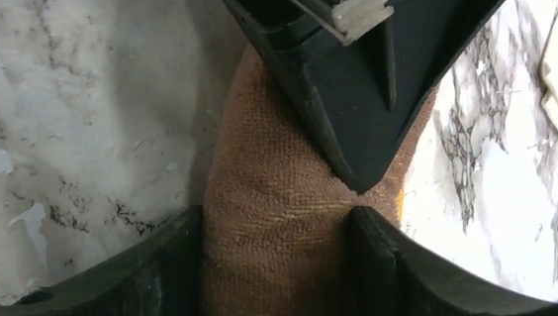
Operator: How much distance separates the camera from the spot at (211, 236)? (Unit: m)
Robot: 0.132
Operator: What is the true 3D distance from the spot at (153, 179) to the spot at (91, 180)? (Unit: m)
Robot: 0.019
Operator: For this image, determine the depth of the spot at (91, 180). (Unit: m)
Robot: 0.136
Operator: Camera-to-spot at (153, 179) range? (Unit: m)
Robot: 0.146
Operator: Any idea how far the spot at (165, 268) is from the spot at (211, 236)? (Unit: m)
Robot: 0.035
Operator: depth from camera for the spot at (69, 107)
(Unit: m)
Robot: 0.132
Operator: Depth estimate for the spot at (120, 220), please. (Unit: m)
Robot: 0.142
